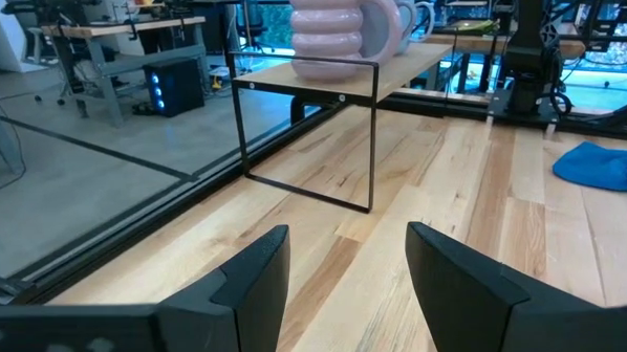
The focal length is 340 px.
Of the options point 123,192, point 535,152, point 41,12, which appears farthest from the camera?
point 41,12

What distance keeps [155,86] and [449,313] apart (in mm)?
3588

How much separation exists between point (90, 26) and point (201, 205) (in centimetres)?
323.4

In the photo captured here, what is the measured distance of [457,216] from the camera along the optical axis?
417 millimetres

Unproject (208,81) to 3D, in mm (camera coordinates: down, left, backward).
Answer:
(-1008, 1120, -3625)

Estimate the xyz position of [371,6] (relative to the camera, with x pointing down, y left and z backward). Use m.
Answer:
(-0.207, -0.071, -0.416)

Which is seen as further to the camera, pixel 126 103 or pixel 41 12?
pixel 126 103

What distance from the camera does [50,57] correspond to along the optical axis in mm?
3419

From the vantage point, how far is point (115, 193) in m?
2.140

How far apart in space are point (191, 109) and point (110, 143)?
911 millimetres

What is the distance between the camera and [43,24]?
3030mm

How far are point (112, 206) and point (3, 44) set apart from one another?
3591mm

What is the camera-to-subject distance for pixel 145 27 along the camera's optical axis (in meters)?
3.073

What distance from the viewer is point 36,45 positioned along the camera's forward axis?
3426 mm

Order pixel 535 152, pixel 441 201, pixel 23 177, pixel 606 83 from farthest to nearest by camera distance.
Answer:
pixel 606 83 → pixel 23 177 → pixel 535 152 → pixel 441 201

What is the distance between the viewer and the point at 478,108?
0.719m

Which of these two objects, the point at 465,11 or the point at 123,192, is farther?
the point at 465,11

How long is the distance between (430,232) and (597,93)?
4345mm

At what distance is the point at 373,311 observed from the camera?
0.296 metres

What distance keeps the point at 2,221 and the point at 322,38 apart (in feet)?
7.766

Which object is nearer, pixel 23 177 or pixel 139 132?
pixel 23 177

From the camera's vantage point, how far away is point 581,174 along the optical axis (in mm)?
484

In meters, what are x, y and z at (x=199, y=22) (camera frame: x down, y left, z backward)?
(-1.566, 1.160, -3.471)
